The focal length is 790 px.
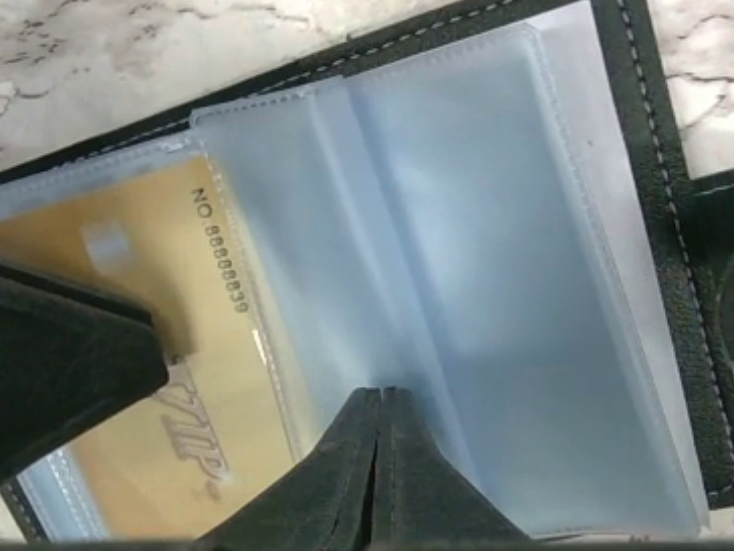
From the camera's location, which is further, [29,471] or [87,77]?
[29,471]

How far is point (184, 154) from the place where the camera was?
147mm

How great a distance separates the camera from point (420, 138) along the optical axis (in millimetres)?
136

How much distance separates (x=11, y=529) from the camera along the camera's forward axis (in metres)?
0.20

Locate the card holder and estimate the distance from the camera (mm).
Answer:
[650, 99], 132 mm

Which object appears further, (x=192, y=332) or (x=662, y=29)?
(x=192, y=332)

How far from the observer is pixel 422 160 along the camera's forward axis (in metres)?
0.14

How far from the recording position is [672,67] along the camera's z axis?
13.1 centimetres

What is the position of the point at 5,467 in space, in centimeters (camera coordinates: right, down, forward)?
(-5.9, 3.1, 13.1)

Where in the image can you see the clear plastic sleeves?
[472,261]

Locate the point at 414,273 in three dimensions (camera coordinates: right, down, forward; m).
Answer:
(0.009, 0.000, 0.143)

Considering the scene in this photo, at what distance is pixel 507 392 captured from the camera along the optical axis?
146mm

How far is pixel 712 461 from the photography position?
147mm

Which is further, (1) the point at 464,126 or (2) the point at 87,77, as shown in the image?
(2) the point at 87,77

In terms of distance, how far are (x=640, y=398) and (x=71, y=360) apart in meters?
0.10

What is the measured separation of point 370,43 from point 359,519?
0.282 ft

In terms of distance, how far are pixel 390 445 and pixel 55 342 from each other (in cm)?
6.1

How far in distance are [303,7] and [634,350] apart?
85 millimetres

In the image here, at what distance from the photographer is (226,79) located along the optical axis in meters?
0.15
